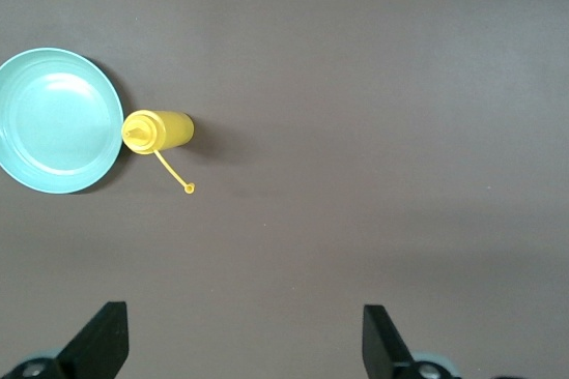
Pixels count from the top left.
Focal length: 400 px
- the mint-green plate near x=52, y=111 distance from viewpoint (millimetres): 563
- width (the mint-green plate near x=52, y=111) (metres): 0.198
